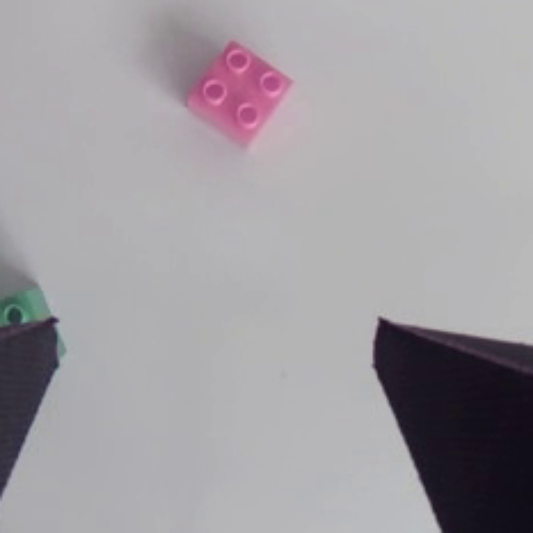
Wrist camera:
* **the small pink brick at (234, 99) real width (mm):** 30
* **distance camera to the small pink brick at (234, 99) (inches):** 8
